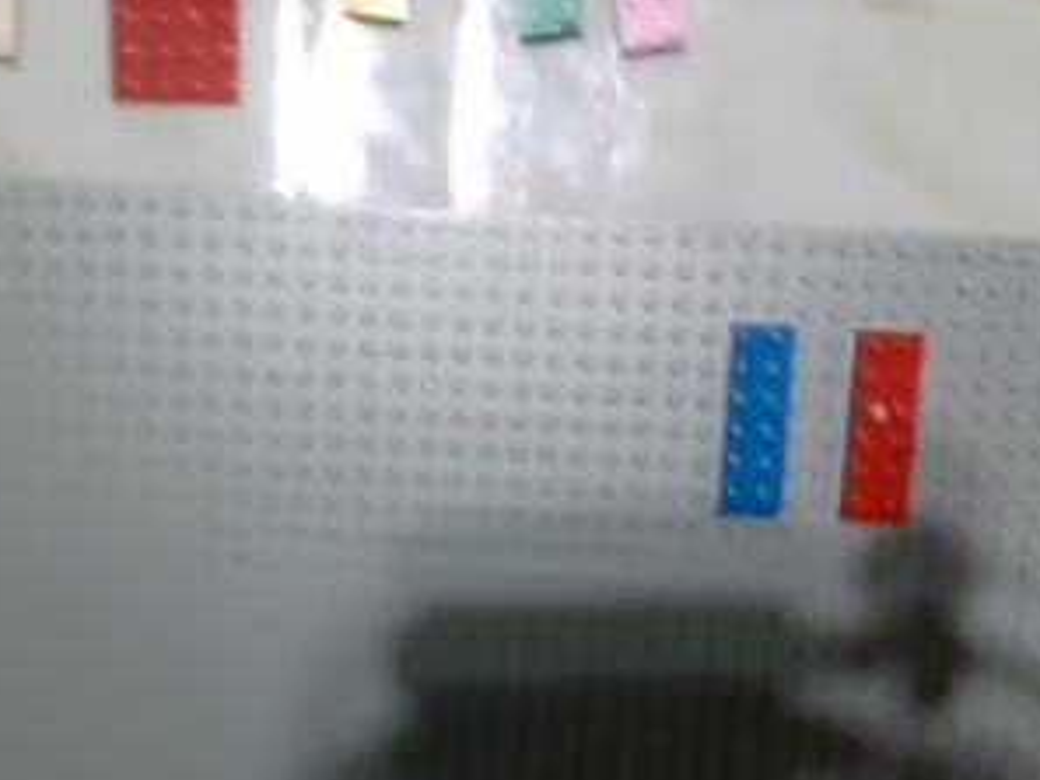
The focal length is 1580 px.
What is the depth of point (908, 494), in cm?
41.4
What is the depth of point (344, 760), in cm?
42.4
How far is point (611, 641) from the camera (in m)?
0.420
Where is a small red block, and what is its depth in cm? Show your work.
Location: (180, 57)
Edges: (113, 36), (236, 36)
Apparent size = 236 - 113 = 123 px
Physical size: about 3.0 cm
Depth = focal length * physical size / apparent size = 1580 * 3.0 / 123 = 38.5 cm
